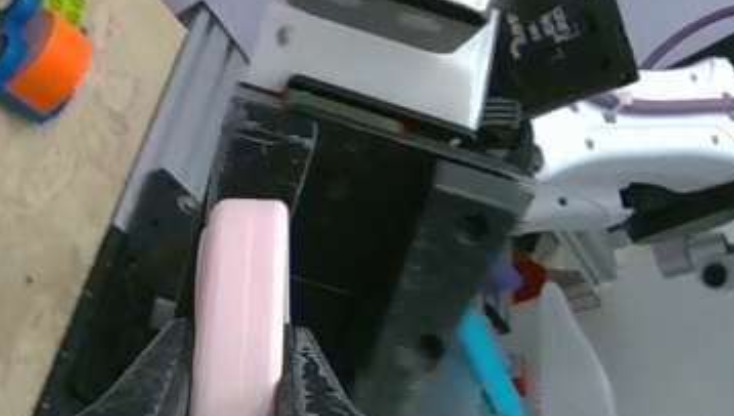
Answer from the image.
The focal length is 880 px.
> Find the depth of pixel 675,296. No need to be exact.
Approximately 295 centimetres
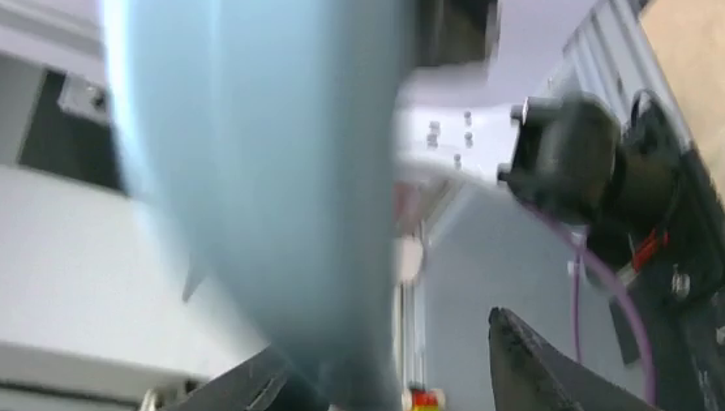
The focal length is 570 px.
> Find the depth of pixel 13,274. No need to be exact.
Approximately 257 centimetres
